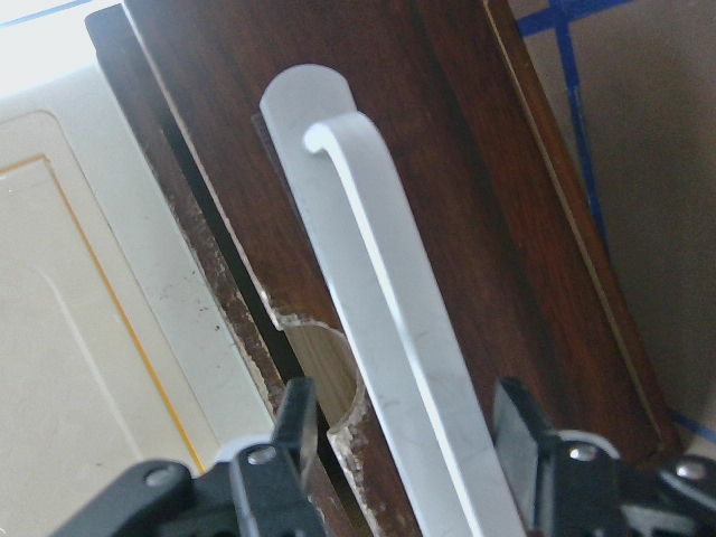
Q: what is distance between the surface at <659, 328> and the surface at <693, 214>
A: 7.8 centimeters
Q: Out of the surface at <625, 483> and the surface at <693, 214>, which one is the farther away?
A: The surface at <693, 214>
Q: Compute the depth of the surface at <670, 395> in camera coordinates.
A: 30.1 centimeters
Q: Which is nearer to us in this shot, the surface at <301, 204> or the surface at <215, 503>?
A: The surface at <215, 503>
